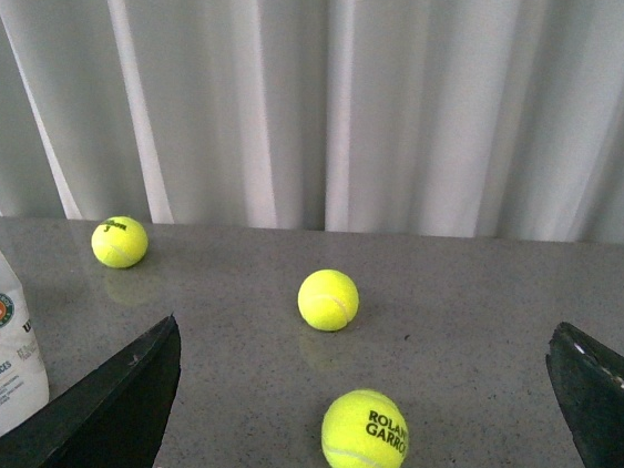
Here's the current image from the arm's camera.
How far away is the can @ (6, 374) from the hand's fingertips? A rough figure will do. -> ~36 centimetres
